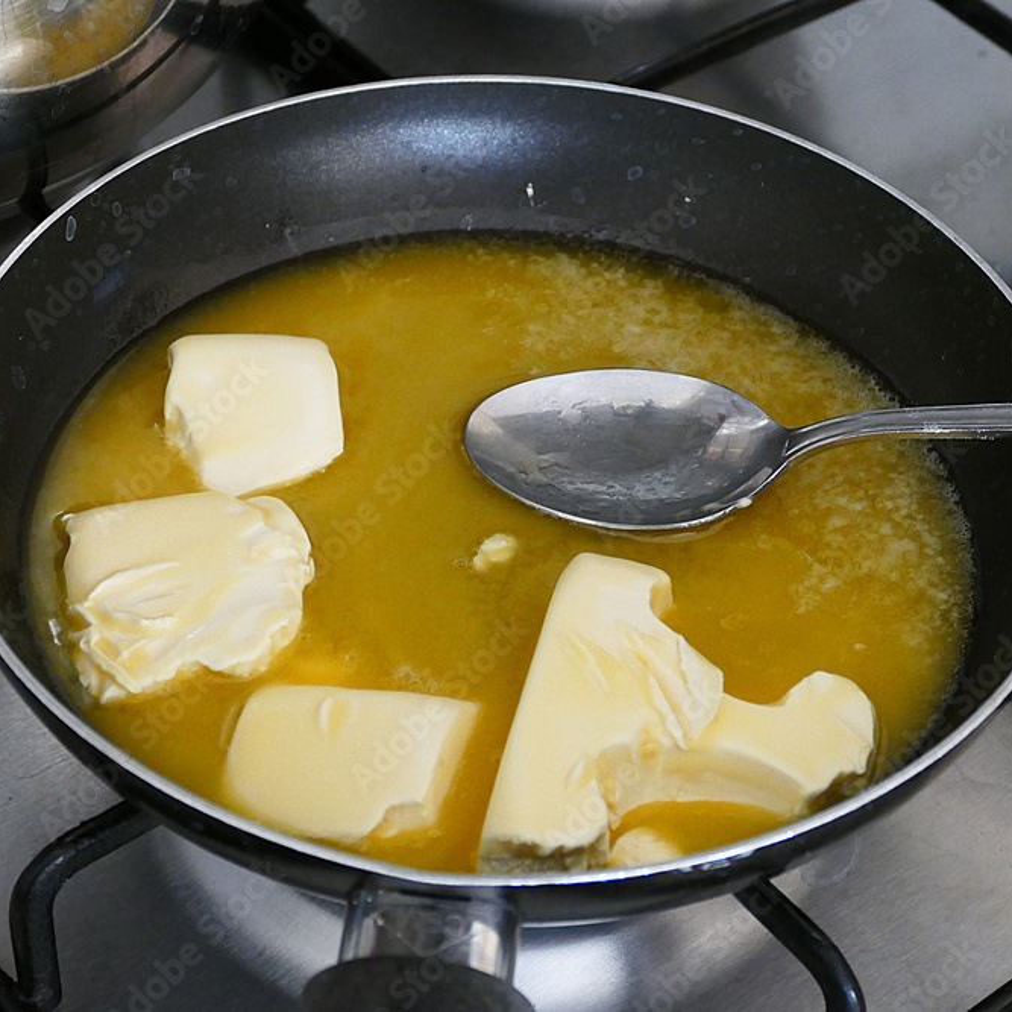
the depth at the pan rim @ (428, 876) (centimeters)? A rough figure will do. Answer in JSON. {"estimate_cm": 44}
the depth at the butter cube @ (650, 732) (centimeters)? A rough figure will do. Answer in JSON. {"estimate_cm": 50}
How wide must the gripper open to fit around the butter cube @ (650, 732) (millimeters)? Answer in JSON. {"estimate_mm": 81}
